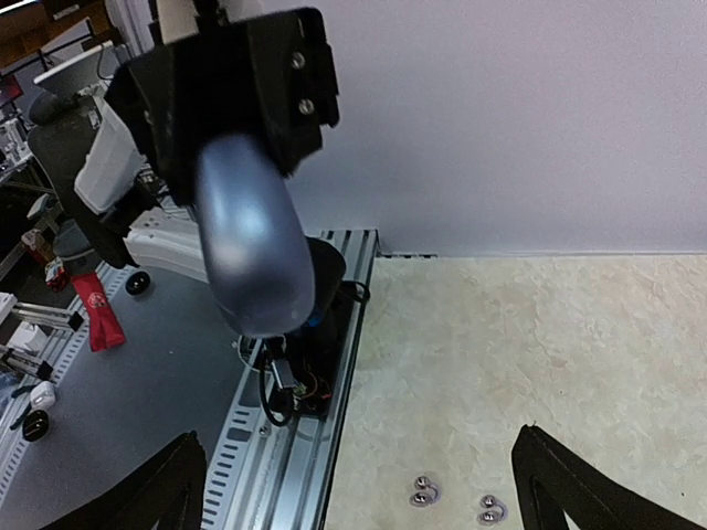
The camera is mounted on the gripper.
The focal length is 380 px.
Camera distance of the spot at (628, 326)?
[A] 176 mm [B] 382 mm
B
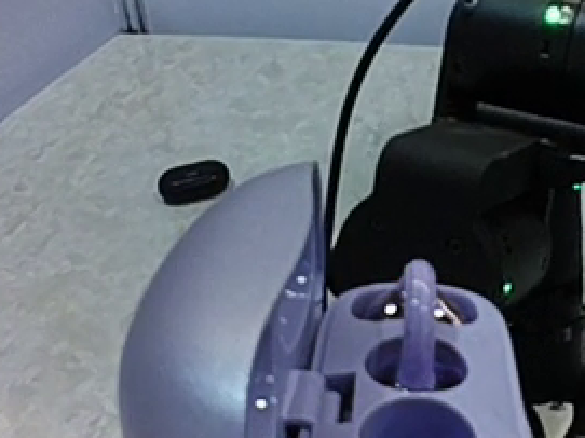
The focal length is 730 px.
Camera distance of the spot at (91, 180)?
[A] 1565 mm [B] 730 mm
B
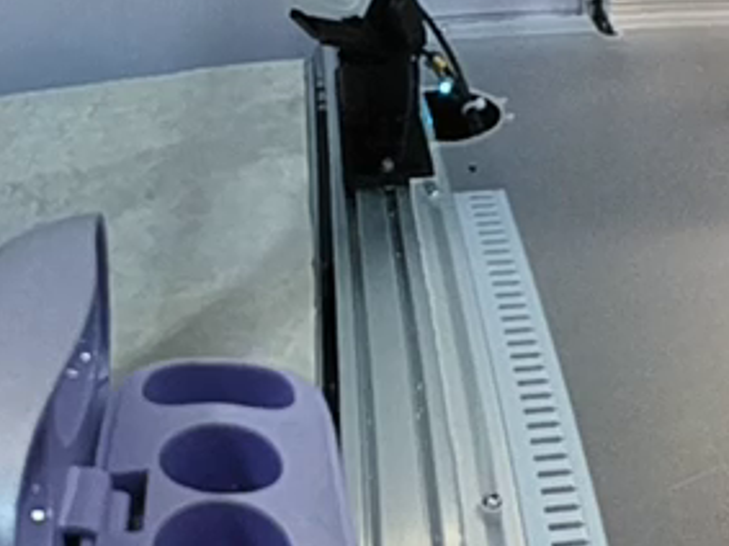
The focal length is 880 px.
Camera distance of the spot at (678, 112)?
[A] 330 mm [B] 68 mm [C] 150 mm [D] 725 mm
D
